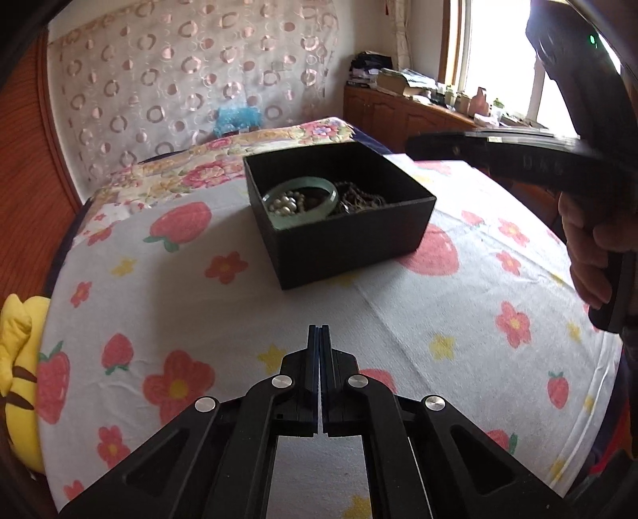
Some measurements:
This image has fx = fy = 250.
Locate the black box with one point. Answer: (351, 236)
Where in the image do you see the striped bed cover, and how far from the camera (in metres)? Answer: I don't see a striped bed cover.
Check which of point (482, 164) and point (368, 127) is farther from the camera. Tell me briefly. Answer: Point (368, 127) is farther.
